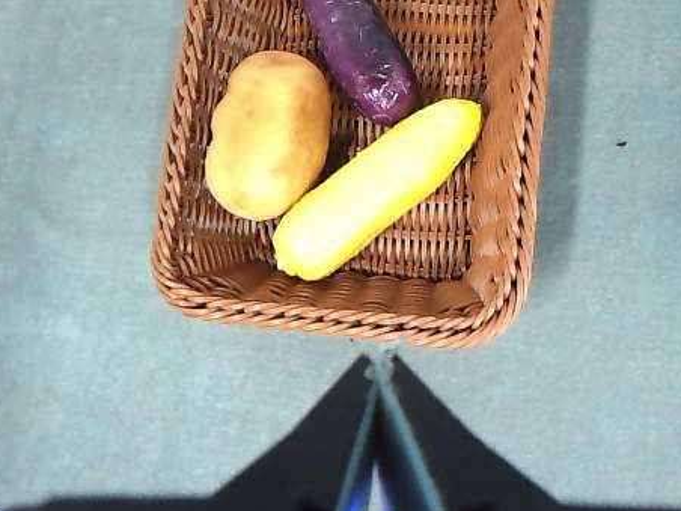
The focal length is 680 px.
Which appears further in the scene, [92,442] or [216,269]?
[92,442]

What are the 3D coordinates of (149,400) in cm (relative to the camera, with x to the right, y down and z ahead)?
(-11.3, 8.6, 41.9)

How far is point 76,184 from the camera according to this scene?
44.5 cm

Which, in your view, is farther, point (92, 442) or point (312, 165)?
point (92, 442)

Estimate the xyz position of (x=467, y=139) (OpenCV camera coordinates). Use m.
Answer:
(0.067, -0.061, 0.351)

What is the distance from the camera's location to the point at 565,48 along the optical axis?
1.251 feet

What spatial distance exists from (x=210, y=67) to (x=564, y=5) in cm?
20.5

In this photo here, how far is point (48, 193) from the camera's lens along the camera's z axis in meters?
0.449

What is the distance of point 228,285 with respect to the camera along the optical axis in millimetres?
361

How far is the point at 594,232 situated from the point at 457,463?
1.013 feet

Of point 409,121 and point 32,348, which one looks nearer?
point 409,121

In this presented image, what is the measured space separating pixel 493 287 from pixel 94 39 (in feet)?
1.021

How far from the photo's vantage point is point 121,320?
428 mm

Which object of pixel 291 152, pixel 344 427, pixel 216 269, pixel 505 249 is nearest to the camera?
pixel 344 427

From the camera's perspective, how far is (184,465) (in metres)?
0.409

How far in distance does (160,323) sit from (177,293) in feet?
0.270

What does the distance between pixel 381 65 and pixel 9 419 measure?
31.4 cm

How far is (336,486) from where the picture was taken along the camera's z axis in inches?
3.24

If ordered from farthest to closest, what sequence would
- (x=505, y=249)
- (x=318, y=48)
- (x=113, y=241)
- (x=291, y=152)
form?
(x=113, y=241)
(x=318, y=48)
(x=291, y=152)
(x=505, y=249)

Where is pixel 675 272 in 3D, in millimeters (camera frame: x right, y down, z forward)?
(180, 9, 355)

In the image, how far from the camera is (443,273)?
37.5 cm

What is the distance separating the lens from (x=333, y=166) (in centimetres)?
39.6

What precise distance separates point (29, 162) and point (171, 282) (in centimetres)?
17.4
